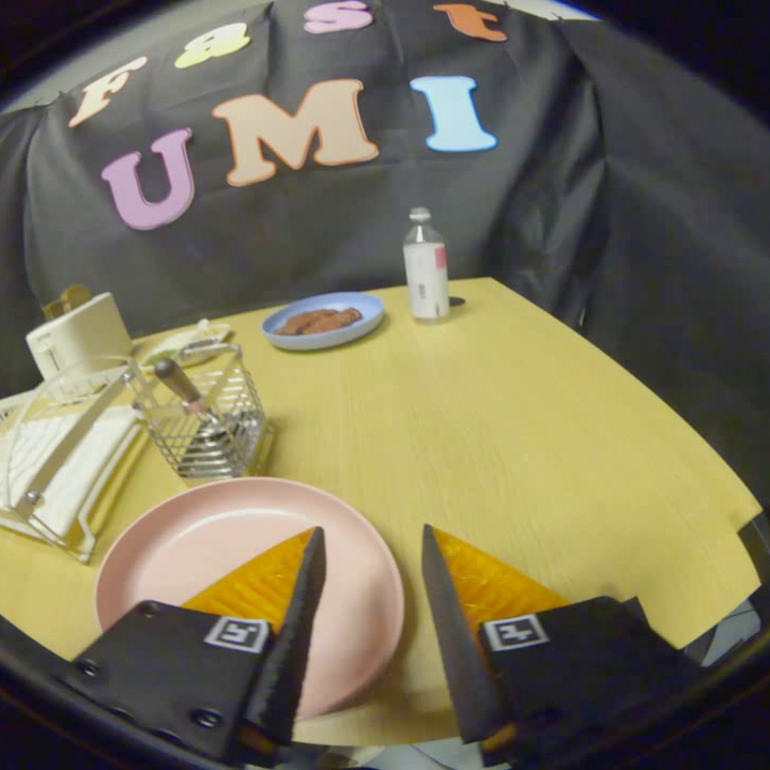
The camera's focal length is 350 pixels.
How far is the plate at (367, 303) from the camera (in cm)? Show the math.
Physical size ≈ 19.9 cm
Edge pixels: (263, 333), (383, 309)
Size in pixels = √((383 - 263)² + (333 - 309)²) = 122 px
Depth = focal length × physical size / size in pixels = 350 × 19.9 / 122 = 57.1 cm
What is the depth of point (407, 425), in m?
0.335
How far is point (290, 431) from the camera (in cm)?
35.3
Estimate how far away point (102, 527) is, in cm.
23.9
